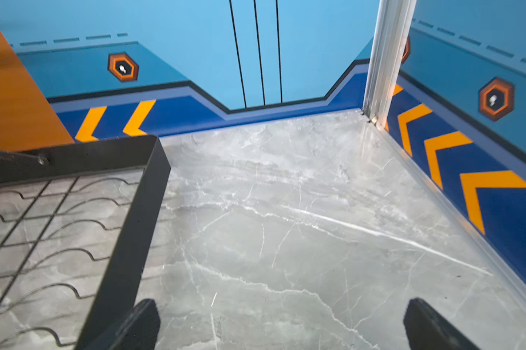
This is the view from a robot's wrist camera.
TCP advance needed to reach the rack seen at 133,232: 122 millimeters
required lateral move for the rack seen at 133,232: left
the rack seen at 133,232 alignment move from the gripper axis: 148 millimeters to the left; 63 millimeters down
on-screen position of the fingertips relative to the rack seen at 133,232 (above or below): below
